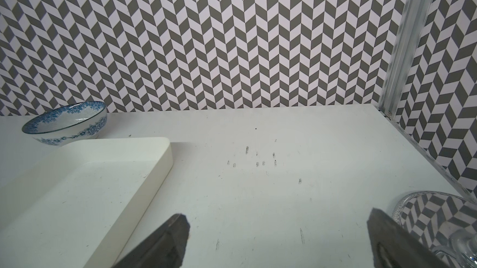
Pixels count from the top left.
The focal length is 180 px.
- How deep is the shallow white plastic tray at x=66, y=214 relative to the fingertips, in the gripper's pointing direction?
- Looks like 0.103 m.
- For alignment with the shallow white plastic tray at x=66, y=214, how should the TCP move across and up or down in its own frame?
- Move the gripper 0.276 m to the left and 0.142 m down.
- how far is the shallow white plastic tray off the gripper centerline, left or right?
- 0.276 m to the left, approximately.
